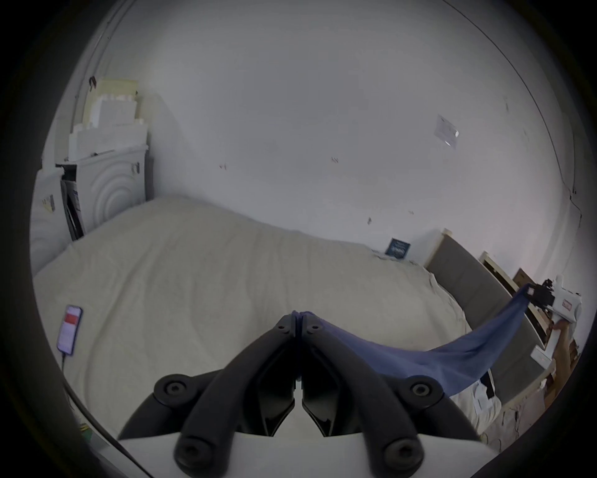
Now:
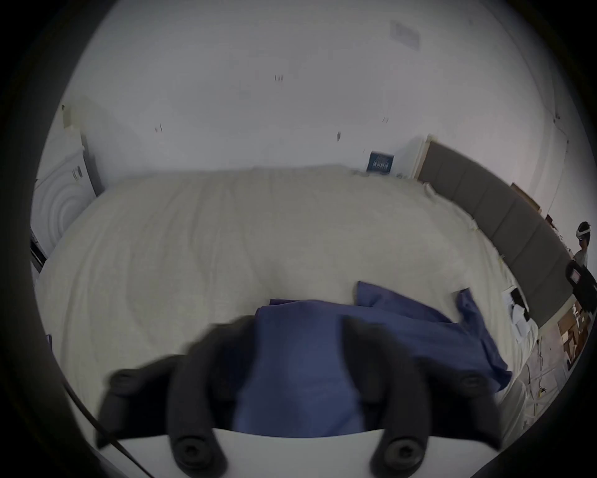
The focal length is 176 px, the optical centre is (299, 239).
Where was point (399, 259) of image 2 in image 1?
[389, 335]
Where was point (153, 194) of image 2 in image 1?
[210, 227]
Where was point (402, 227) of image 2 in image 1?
[399, 311]
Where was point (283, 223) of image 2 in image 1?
[315, 292]
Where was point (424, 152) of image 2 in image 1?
[438, 244]
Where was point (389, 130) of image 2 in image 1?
[412, 222]
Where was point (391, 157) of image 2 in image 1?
[407, 245]
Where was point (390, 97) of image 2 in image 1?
[419, 194]
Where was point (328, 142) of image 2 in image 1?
[360, 224]
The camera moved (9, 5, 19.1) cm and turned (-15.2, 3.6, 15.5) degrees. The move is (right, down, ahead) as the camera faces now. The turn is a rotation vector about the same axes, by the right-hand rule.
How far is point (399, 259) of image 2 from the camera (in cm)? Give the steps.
Same point in image 1: (389, 335)
Lens distortion: too large to triangulate
Depth by eye ≈ 40.7 cm
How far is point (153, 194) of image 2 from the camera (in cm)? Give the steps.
Same point in image 1: (210, 227)
Lens distortion: too large to triangulate
Depth by eye ≈ 55.3 cm
